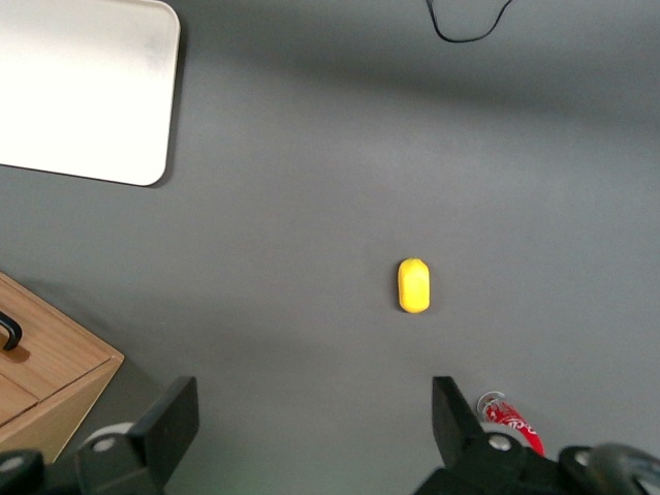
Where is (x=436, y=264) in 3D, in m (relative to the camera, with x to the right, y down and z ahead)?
(0.165, 0.026, 0.616)

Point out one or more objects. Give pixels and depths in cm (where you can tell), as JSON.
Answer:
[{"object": "bottle", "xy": [510, 419]}, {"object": "wooden two-drawer cabinet", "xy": [41, 382], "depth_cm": 49.9}, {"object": "yellow lemon", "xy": [413, 284], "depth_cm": 57.4}]

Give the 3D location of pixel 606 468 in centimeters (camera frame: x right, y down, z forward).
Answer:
(6.0, 4.8, 8.4)

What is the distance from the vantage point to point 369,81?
587mm

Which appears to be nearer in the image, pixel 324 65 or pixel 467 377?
pixel 324 65

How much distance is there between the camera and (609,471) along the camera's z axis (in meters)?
0.084

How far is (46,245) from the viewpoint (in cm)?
62.5

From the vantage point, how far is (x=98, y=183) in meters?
0.612

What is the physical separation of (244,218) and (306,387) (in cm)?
28.7

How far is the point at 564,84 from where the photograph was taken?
0.582m

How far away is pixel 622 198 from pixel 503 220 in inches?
7.31

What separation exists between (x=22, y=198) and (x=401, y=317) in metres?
0.618

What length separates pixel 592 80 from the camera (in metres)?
0.581

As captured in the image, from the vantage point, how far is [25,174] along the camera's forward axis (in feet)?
2.012

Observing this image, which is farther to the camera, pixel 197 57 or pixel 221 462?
pixel 221 462

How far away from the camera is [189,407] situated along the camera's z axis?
0.448ft

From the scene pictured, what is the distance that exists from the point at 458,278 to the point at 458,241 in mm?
58
